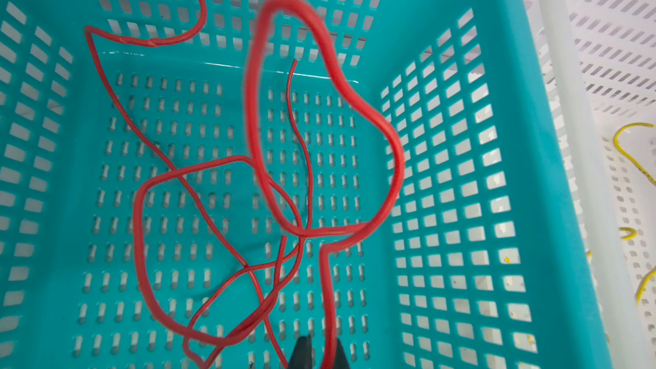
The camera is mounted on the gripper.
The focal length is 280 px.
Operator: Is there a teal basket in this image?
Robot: yes
